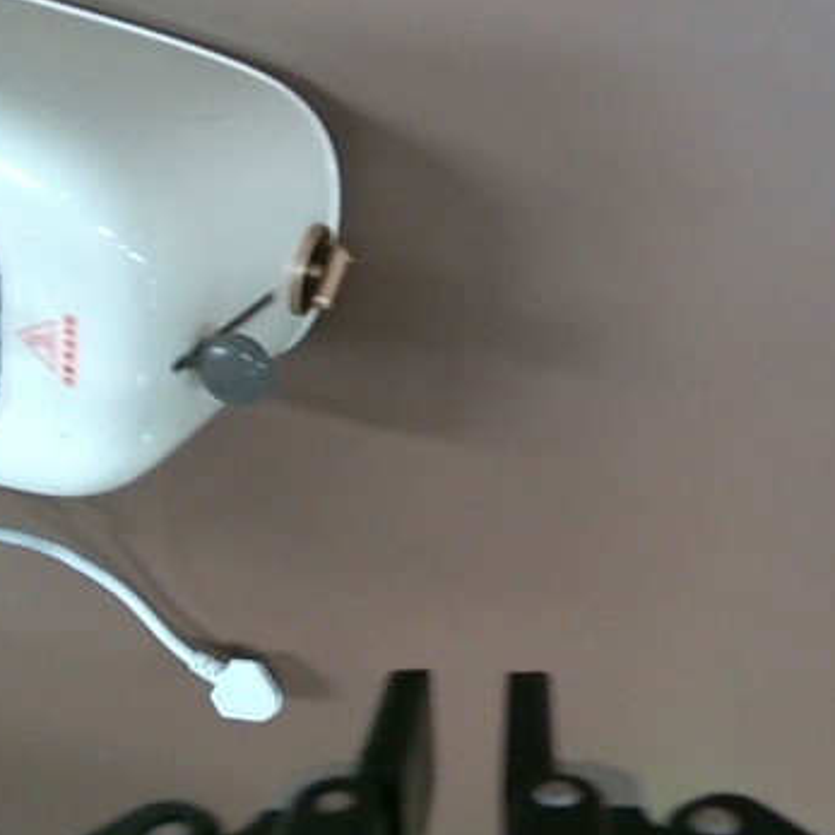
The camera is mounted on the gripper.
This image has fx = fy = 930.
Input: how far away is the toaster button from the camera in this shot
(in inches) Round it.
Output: The depth is 15 in.
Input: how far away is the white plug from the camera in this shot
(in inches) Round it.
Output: The depth is 20 in.
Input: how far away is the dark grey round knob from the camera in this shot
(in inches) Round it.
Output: The depth is 12 in.
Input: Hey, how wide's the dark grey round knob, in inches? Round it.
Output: Maybe 1 in.
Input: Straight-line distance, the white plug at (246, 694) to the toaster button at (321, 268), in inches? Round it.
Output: Straight line: 11 in.
